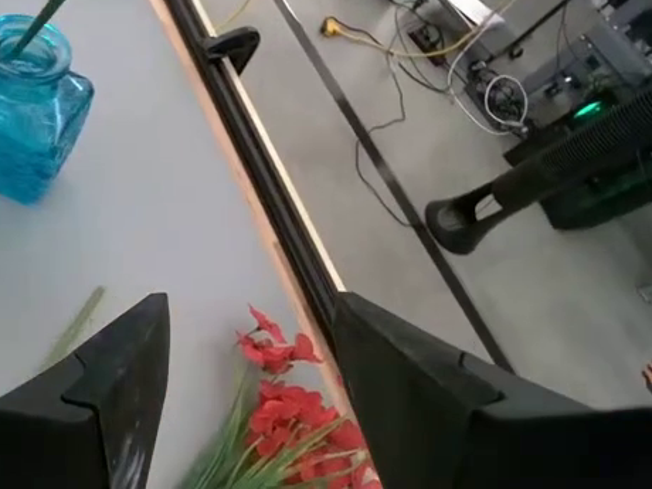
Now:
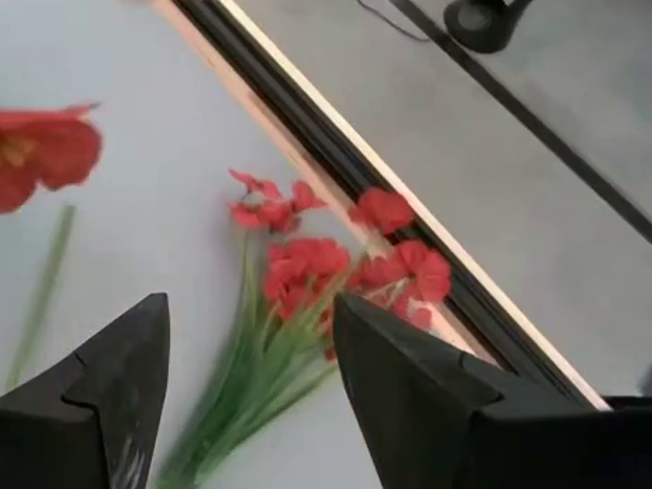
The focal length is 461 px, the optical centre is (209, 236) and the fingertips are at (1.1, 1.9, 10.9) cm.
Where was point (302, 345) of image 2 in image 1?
[270, 483]
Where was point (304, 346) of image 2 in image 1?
[270, 485]
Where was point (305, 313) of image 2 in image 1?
[282, 455]
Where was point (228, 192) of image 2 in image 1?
[238, 322]
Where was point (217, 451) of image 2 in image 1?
out of view
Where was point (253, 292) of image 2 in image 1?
[238, 418]
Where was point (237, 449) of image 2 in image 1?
out of view
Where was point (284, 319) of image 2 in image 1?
[261, 455]
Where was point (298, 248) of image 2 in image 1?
[290, 394]
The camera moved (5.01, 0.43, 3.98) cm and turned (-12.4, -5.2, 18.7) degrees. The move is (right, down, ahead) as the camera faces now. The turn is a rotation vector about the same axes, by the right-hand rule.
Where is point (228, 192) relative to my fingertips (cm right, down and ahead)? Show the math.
In image 1: (238, 322)
Lens distortion: small
With the camera's turn undone = (238, 322) rotated by (12.4, 5.2, -18.7) degrees = (289, 203)
Disparity in x = 289 - 228 = 61 px
Pixels from centre = 289 - 209 = 80 px
Depth = (focal length · move right - pixels from centre · move ahead) / disparity = (461 · 5.01 - 80 · 3.98) / 61 = (2309.61 - 318.4) / 61 = 1991.21 / 61 = 32.6 cm
Right of the camera = (x - centre x) · depth / focal length = (228 - 209) · 32.6 / 461 = 1.3 cm
Down from the camera = (y - centre y) · depth / focal length = (192 - 236) · 32.6 / 461 = -3.1 cm
Offset = (right, down, depth) - fingertips = (1.3, -3.1, 32.6) - (1.1, 1.9, 10.9) = (0.2, -5.0, 21.7) cm
Would the fingertips close on that exact spot? no
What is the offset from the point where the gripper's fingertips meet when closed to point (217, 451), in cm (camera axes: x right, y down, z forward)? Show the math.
In image 1: out of view, so can't triangulate
Depth ≈ 25.5 cm
Right of the camera = (x - centre x) · depth / focal length = (217 - 209) · 25.5 / 461 = 0.4 cm
Down from the camera = (y - centre y) · depth / focal length = (451 - 236) · 25.5 / 461 = 11.9 cm
Offset = (right, down, depth) - fingertips = (0.4, 11.9, 25.5) - (1.1, 1.9, 10.9) = (-0.7, 10.0, 14.6) cm
Would the fingertips close on that exact spot? no
